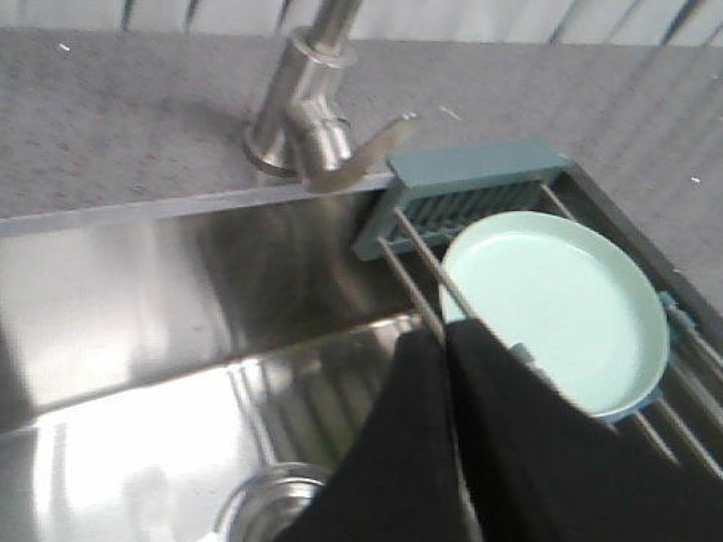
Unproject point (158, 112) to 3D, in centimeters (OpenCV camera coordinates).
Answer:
(-13.1, -10.3, 47.0)

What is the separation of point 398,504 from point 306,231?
45.7 centimetres

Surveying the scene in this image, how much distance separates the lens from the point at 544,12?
0.799 metres

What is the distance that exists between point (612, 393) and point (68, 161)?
40.3cm

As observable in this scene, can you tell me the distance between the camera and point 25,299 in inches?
16.86

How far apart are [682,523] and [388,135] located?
0.363 m

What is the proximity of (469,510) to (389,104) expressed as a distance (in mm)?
564

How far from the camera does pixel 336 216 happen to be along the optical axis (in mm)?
532

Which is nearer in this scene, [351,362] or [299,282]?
[299,282]

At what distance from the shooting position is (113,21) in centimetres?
51.0

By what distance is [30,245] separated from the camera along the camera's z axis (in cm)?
39.5

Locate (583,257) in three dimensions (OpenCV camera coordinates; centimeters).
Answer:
(18.6, -1.1, 60.6)

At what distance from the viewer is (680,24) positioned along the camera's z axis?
3.189 ft

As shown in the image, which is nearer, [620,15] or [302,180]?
[302,180]

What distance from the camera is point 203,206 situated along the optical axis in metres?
0.443

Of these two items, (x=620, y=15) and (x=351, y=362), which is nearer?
(x=351, y=362)

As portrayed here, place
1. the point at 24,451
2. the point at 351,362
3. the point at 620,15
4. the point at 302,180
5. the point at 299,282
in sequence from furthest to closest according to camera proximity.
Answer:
the point at 620,15 > the point at 351,362 > the point at 299,282 > the point at 24,451 > the point at 302,180

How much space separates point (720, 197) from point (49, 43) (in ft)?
1.988

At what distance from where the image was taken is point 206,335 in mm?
567

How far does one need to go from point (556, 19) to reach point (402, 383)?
80.7cm

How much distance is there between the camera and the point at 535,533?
0.063m

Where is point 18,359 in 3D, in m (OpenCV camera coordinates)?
(-0.215, 0.055, 0.470)

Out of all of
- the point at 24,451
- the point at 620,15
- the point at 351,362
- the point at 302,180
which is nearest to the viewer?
the point at 302,180
